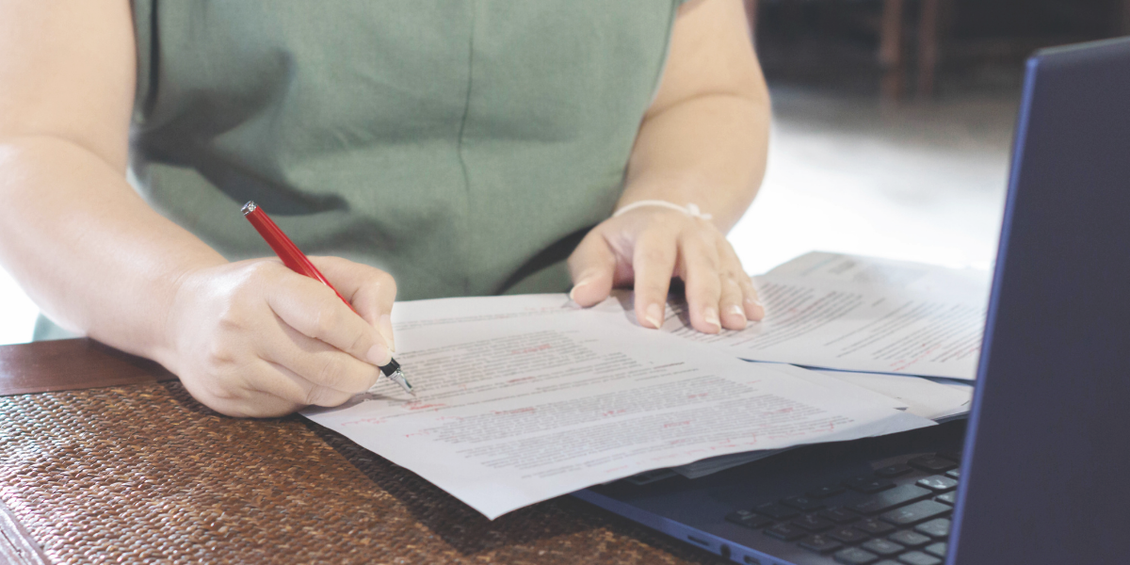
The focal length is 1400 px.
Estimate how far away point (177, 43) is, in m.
0.914
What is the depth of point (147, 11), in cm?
89.6
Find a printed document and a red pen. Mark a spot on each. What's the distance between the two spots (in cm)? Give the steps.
Printed document: at (578, 399), depth ~ 70.4 cm
Red pen: at (306, 270), depth ~ 71.3 cm
Gap across the image ~ 15.3 cm
Depth gap = 71.3 - 70.4 = 0.9 cm
Straight-line distance = sqrt(gap across the image**2 + depth gap**2) = sqrt(15.3**2 + 0.9**2) = 15.3 cm
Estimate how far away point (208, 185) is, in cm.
100.3
